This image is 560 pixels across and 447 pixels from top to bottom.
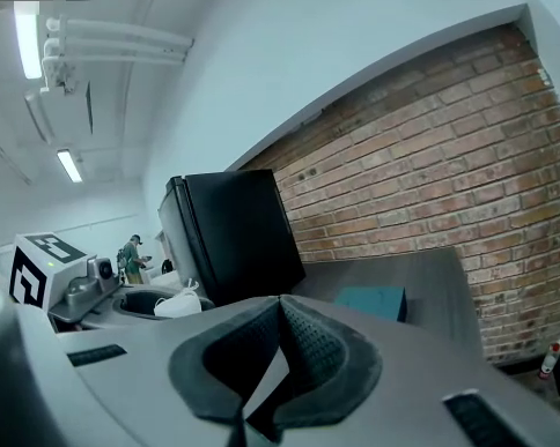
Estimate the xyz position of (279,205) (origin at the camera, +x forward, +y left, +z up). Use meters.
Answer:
(0.662, 0.002, 0.071)

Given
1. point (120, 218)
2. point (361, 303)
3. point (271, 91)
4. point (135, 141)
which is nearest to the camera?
point (361, 303)

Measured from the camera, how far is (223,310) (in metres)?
0.092

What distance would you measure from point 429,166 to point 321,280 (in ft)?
1.894

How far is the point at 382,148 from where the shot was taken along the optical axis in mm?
562

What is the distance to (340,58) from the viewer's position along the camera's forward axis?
0.434m

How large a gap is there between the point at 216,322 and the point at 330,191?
2.463ft

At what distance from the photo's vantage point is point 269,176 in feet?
2.142

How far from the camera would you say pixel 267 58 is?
62.1 centimetres

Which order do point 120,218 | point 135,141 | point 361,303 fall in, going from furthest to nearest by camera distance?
point 120,218 → point 135,141 → point 361,303

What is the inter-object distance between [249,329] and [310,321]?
0.098 feet

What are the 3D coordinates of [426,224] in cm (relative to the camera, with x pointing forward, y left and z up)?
(52.1, -52.7, -1.4)

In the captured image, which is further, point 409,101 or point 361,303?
point 409,101

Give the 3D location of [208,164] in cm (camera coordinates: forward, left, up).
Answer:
(116.8, 51.7, 42.1)

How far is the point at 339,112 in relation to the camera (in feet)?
2.051

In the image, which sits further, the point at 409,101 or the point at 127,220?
the point at 127,220

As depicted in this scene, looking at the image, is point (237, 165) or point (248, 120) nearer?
point (248, 120)

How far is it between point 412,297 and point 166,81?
9.637 feet

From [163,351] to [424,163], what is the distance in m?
0.733

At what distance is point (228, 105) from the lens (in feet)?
2.900

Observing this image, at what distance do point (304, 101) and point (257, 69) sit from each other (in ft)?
1.224

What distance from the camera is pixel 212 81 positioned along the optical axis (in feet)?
3.101

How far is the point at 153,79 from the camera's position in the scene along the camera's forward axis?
1477mm
